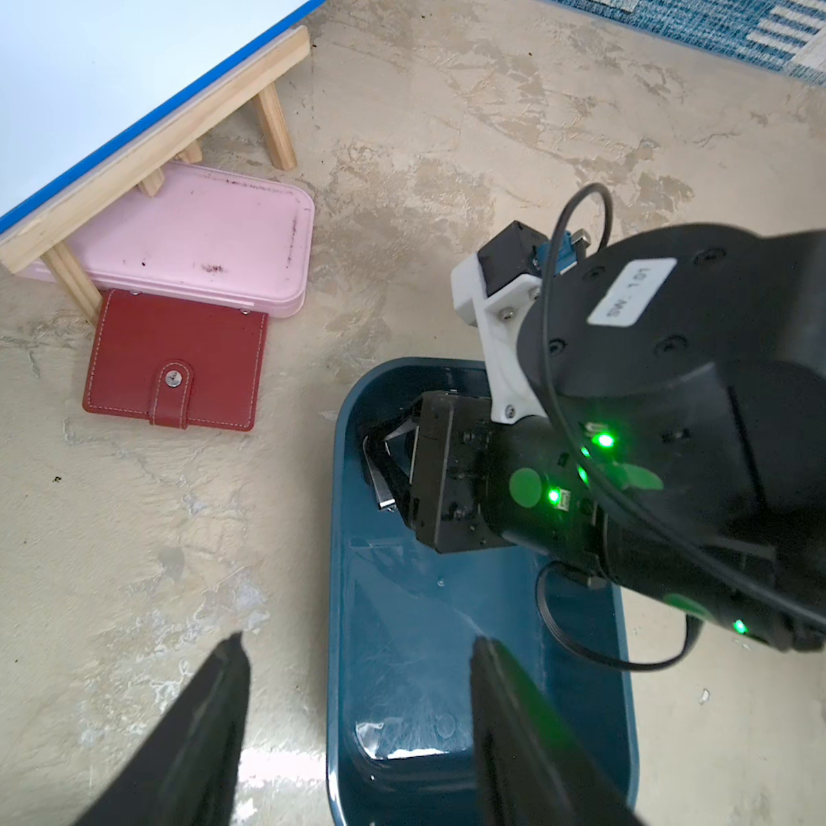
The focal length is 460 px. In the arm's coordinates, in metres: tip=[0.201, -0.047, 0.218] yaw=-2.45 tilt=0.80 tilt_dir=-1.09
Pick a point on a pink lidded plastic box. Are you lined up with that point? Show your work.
Pink lidded plastic box: at (205, 237)
Going straight down, the gripper lands at: (298, 594)
Offset right in the image ≈ -0.072 m
Offset up in the image ≈ 0.210 m
Image right, in the arm's axes = (cos(yaw), sin(yaw)) = (cos(-2.45), sin(-2.45)) = (-0.770, -0.638)
Image up, in the arm's axes = (-sin(yaw), cos(yaw)) = (0.638, -0.770)
Move = offset right × image right + offset up × image up = -0.072 × (-0.770, -0.638) + 0.210 × (0.638, -0.770) = (0.189, -0.116) m
Goal = tip + move = (0.201, -0.047) + (0.189, -0.116) = (0.390, -0.163) m
Distance to move = √(0.189² + (-0.116)²) = 0.222 m
Lined up (within 0.02 m)? 0.222 ≥ 0.02, so no
